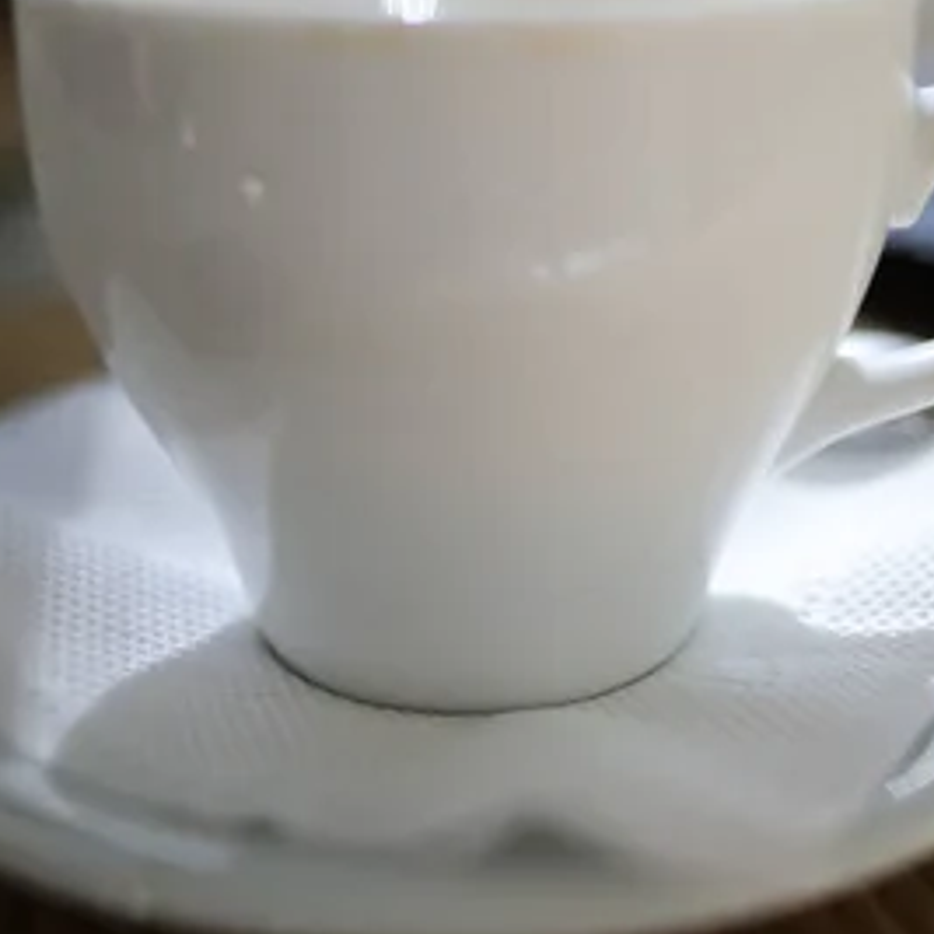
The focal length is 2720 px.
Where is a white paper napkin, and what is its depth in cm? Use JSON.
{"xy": [341, 771], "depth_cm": 27.6}
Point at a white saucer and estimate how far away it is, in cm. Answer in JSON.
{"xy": [411, 886], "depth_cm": 24.5}
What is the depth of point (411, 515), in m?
0.287
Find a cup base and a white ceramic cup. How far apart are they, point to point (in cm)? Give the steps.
Cup base: at (467, 701), depth ~ 29.5 cm
White ceramic cup: at (515, 274), depth ~ 27.2 cm
Offset in the image plane ~ 4.6 cm
Depth offset = 29.5 - 27.2 = 2.3 cm
Total distance = sqrt(offset in the image plane**2 + depth offset**2) = sqrt(4.6**2 + 2.3**2) = 5.1 cm
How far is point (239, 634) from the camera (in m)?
0.308
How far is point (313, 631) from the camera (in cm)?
29.7
